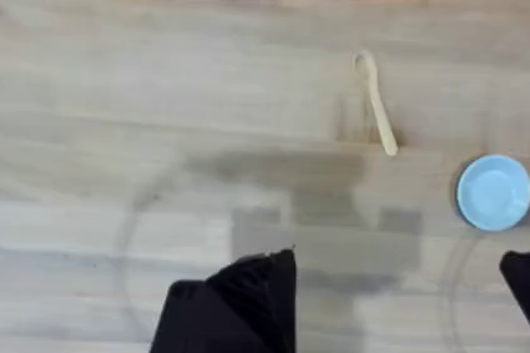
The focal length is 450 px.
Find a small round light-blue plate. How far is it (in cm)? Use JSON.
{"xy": [495, 185], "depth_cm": 47.7}
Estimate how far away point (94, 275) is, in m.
0.459
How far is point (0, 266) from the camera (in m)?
0.452
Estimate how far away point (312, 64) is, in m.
0.460
